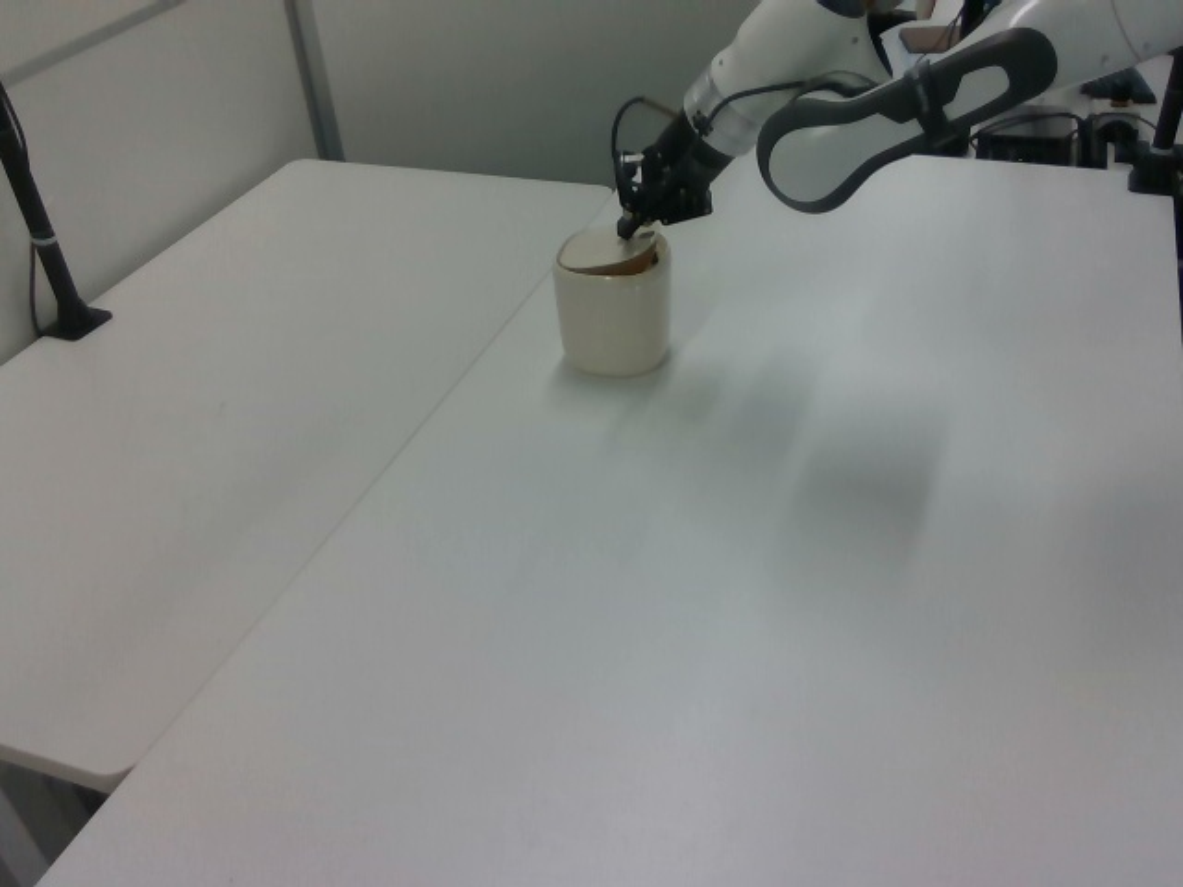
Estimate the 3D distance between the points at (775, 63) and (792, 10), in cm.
4.9
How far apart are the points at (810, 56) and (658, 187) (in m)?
0.228
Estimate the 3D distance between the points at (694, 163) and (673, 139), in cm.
3.2
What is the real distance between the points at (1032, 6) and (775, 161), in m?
0.234
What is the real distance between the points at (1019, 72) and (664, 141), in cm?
37.2
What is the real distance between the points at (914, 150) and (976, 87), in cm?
7.1
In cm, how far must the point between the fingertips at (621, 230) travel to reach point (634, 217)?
3.7
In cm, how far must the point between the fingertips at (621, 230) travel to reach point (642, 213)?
4.6
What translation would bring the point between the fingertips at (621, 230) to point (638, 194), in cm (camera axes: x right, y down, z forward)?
1.7, -3.1, -3.8
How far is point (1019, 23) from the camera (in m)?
0.887
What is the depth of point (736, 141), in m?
1.104
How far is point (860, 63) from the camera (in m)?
1.025
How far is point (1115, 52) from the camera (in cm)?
88.8
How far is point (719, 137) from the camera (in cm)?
110.2
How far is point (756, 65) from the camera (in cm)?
104.0
